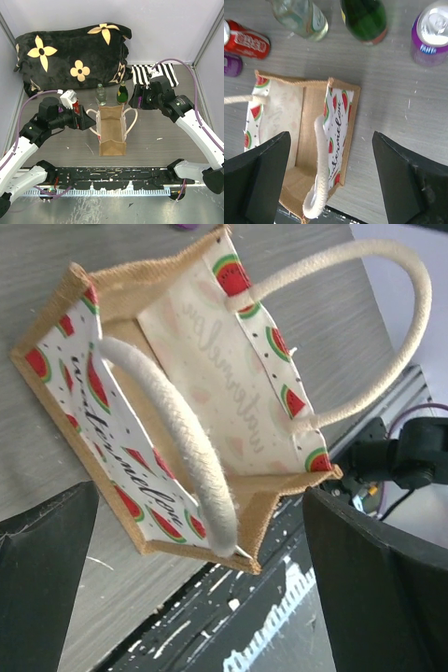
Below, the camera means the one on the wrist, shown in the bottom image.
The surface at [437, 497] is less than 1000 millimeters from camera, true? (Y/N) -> Y.
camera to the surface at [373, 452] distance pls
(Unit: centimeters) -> Roughly 54.0 centimeters.
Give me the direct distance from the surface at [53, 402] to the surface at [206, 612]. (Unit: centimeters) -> Roughly 26.9 centimeters.
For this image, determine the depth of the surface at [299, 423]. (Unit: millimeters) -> Roughly 300 millimeters.
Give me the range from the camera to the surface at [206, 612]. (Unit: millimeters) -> Roughly 395 millimeters.
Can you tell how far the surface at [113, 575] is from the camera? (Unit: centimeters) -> Roughly 33.7 centimeters.
